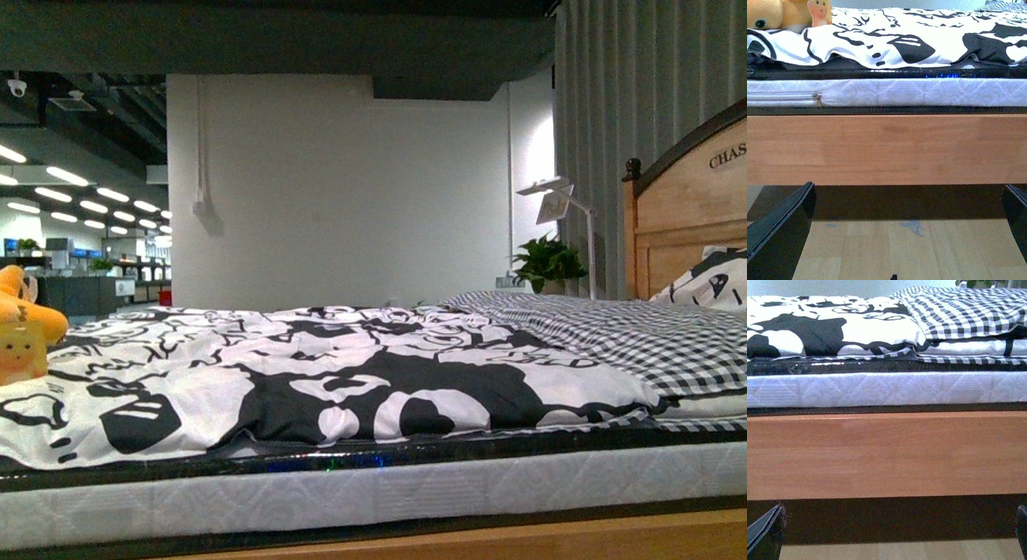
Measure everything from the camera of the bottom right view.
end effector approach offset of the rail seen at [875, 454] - 348 millimeters.
